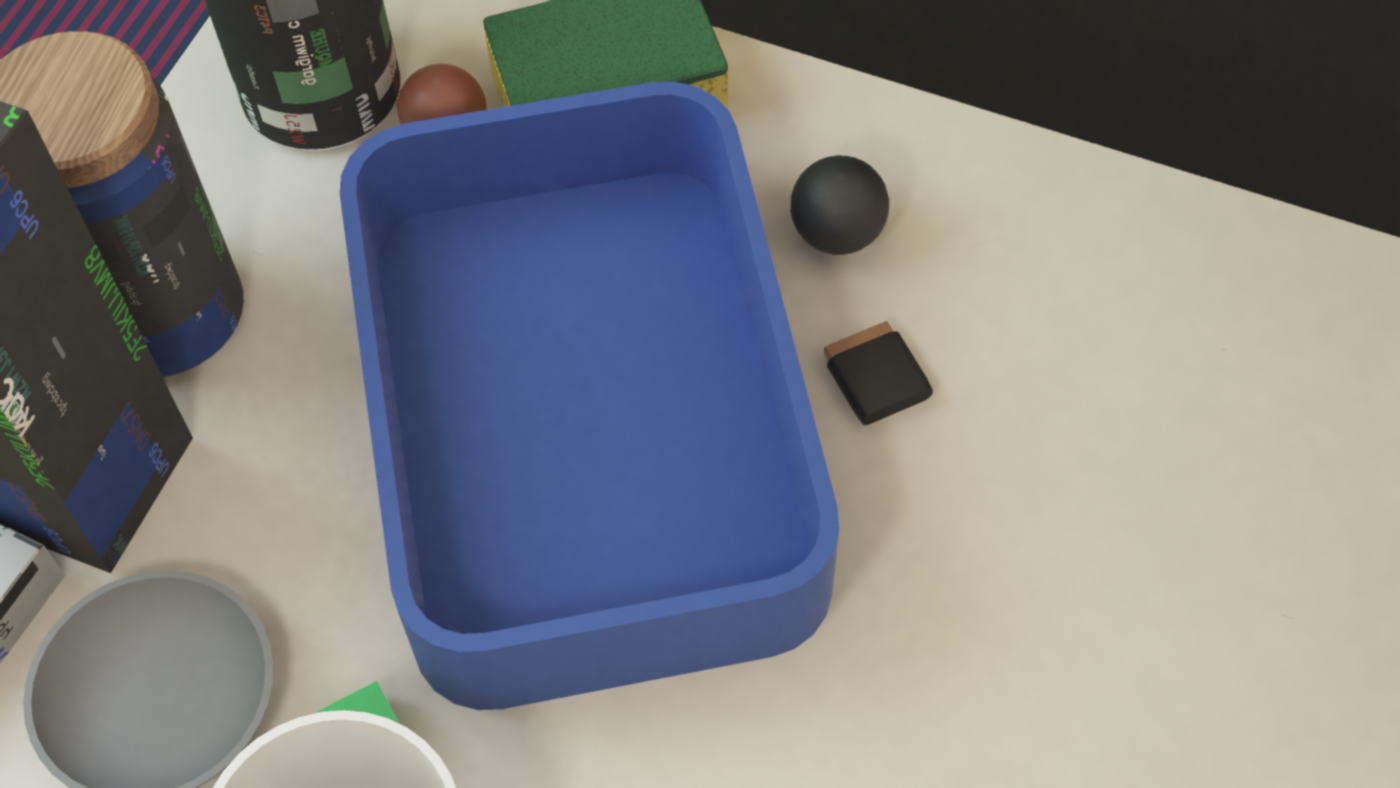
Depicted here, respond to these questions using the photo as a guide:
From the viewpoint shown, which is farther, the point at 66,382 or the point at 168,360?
the point at 168,360

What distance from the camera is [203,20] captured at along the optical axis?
71.31 inches

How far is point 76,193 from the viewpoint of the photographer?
697 mm

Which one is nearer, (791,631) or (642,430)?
(791,631)

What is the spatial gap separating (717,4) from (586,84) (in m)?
0.485

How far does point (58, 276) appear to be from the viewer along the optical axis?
2.155 ft

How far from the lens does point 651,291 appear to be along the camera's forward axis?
825mm

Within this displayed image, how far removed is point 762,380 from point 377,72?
0.223 meters

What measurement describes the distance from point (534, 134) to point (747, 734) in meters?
0.271

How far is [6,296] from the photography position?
63.1 cm

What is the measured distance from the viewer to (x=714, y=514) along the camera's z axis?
77.1 centimetres

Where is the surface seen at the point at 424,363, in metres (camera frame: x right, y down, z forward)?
(-0.117, -0.013, 0.809)

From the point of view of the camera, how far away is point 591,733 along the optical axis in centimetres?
72.8

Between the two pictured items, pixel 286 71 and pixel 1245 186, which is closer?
pixel 286 71

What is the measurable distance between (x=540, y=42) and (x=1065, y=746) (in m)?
0.380

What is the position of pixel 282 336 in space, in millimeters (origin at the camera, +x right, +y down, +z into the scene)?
(-179, -25, 820)

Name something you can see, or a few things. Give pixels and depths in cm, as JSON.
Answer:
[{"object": "bowl", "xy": [148, 684], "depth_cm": 73.7}, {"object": "plug", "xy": [877, 373], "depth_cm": 79.5}]

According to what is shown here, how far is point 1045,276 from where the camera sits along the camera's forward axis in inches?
32.68
